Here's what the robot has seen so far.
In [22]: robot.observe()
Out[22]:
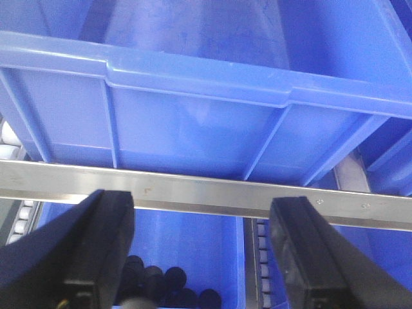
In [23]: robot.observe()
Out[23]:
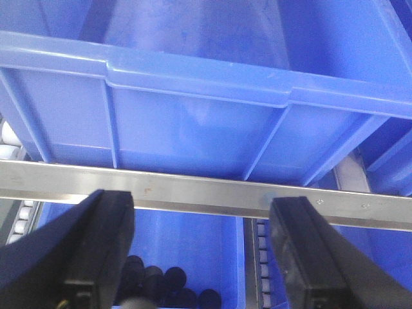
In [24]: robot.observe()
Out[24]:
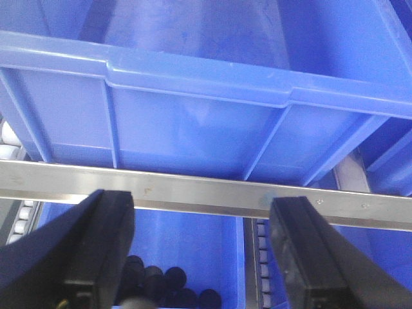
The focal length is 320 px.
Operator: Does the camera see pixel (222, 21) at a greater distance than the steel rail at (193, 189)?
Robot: yep
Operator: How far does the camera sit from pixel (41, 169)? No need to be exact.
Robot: ~12 inches
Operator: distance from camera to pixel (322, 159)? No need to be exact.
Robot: ~12 inches
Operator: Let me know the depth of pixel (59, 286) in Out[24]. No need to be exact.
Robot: ~3 inches
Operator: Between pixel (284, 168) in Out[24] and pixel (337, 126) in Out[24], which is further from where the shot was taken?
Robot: pixel (284, 168) in Out[24]
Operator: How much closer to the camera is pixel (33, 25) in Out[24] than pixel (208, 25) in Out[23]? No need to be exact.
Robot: 7 inches
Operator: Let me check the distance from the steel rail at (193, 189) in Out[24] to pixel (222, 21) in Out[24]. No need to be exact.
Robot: ~12 inches
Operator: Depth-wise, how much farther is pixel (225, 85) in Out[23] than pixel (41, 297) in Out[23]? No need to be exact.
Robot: ~5 inches
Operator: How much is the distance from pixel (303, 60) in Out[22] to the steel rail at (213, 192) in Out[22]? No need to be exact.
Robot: ~9 inches
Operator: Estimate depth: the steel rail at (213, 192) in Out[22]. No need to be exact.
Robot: ~15 inches
